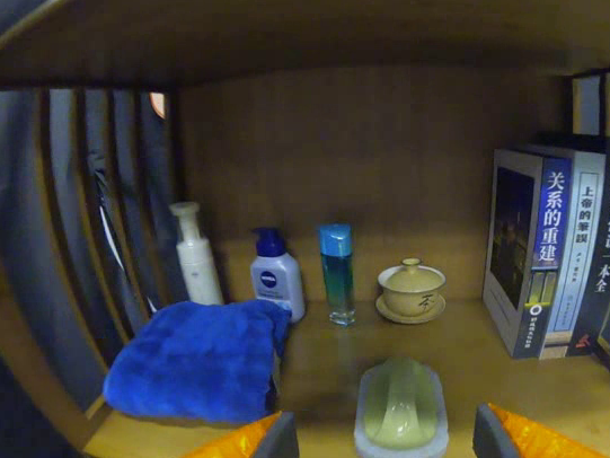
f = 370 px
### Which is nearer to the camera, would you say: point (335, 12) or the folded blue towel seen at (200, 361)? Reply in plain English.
Pretty sure it's point (335, 12).

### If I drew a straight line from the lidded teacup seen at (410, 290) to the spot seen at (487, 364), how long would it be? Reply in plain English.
roughly 5.3in

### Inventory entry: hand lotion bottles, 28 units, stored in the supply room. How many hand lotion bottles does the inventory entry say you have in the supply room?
The entry lists 28 units of hand lotion bottles.

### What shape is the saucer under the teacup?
The saucer is round.

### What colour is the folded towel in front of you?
Bright blue

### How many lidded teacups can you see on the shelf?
Just one

